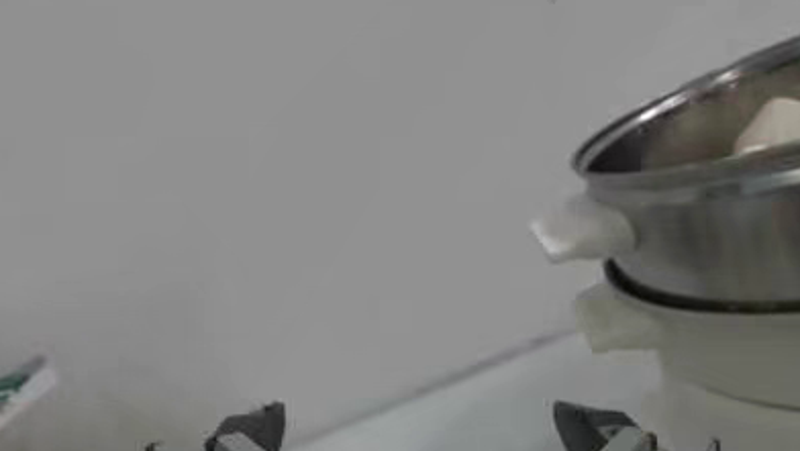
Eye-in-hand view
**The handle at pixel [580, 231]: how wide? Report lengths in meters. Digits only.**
0.043

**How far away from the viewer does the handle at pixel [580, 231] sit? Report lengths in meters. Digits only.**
0.361

